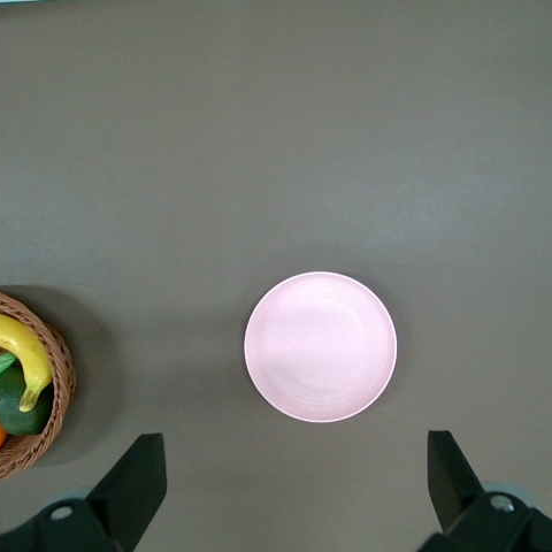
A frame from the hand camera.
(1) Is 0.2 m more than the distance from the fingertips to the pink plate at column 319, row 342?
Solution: no
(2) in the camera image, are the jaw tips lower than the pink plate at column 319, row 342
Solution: yes
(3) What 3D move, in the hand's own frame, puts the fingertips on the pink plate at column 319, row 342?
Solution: right 0.005 m, down 0.076 m, forward 0.427 m
